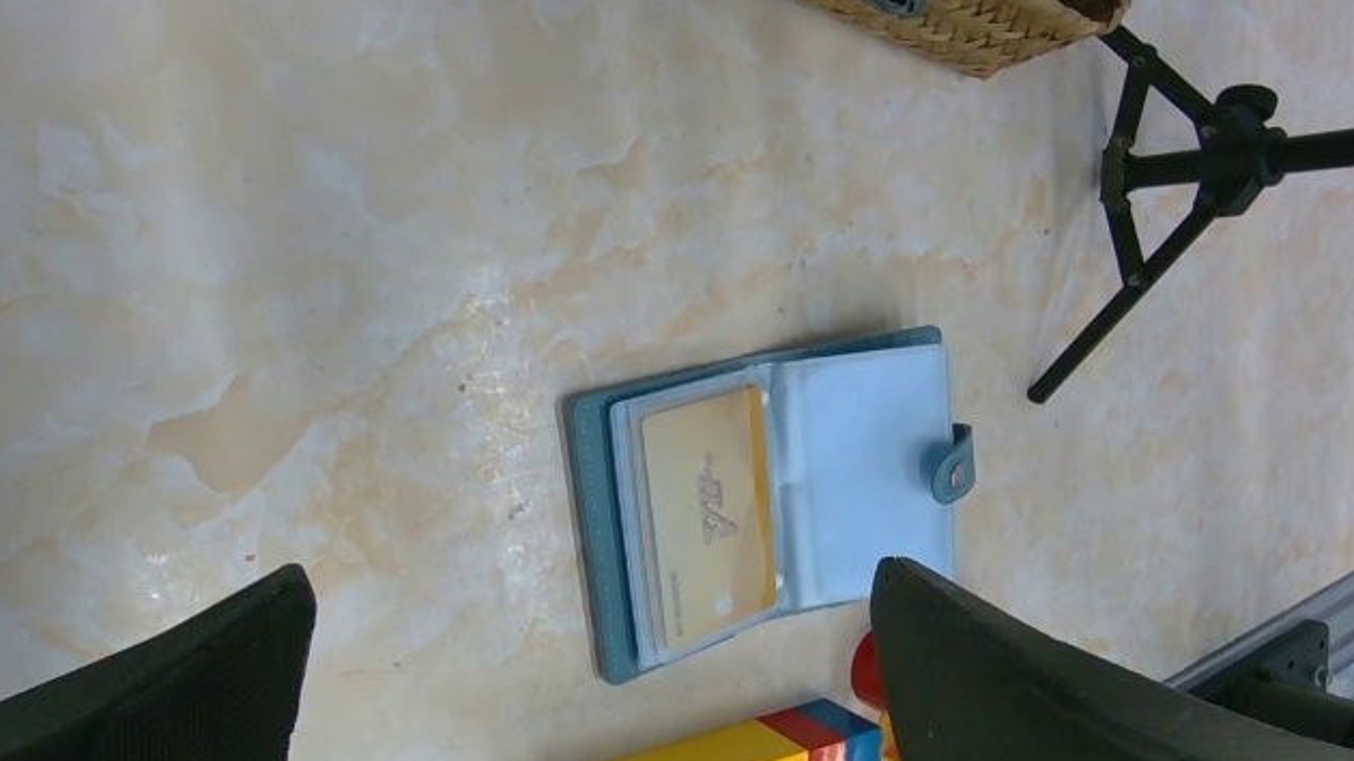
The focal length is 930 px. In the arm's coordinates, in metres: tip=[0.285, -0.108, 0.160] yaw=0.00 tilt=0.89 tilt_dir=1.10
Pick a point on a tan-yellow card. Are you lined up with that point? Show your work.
Tan-yellow card: at (706, 435)
Where the gripper would land if lowered straight down: (355, 480)
Offset right in the picture ≈ 0.119 m
Offset up in the picture ≈ 0.010 m
Picture right, in the arm's axes = (cos(yaw), sin(yaw)) = (cos(0.00), sin(0.00)) = (1.000, 0.000)
Picture up, in the arm's axes = (-sin(yaw), cos(yaw)) = (0.000, 1.000)
Move = offset right · picture right + offset up · picture up = 0.119 · (1.000, 0.000) + 0.010 · (0.000, 1.000) = (0.119, 0.010) m
New position = tip + move = (0.285, -0.108) + (0.119, 0.010) = (0.404, -0.098) m
Length of the move = √(0.119² + 0.010²) = 0.119 m
Lined up (within 0.02 m)? 0.119 ≥ 0.02, so no
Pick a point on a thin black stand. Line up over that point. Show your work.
Thin black stand: at (1243, 155)
Where the gripper would land if lowered straight down: (355, 480)
Offset right in the picture ≈ 0.338 m
Offset up in the picture ≈ 0.120 m
Picture right, in the arm's axes = (cos(yaw), sin(yaw)) = (cos(0.00), sin(0.00)) = (1.000, 0.000)
Picture up, in the arm's axes = (-sin(yaw), cos(yaw)) = (0.000, 1.000)
Move = offset right · picture right + offset up · picture up = 0.338 · (1.000, 0.000) + 0.120 · (0.000, 1.000) = (0.338, 0.120) m
New position = tip + move = (0.285, -0.108) + (0.338, 0.120) = (0.623, 0.012) m
Length of the move = √(0.338² + 0.120²) = 0.359 m
Lined up before the move (within 0.02 m)? 0.359 ≥ 0.02, so no
